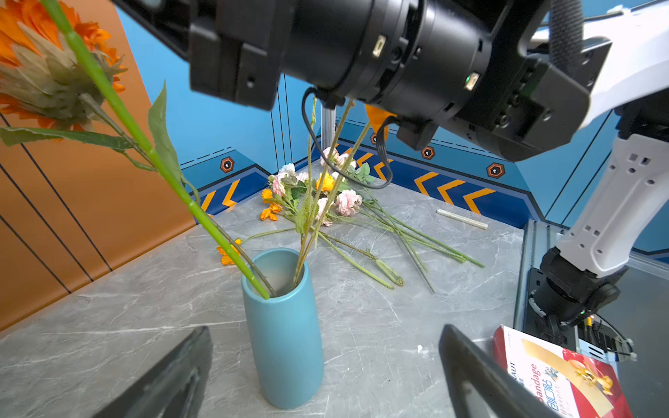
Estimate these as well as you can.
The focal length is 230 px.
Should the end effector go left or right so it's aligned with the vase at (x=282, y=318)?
left
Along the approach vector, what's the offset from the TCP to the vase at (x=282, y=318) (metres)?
0.100 metres
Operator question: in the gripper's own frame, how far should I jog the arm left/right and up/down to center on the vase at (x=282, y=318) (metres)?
0.042 metres to the left, 0.111 metres down
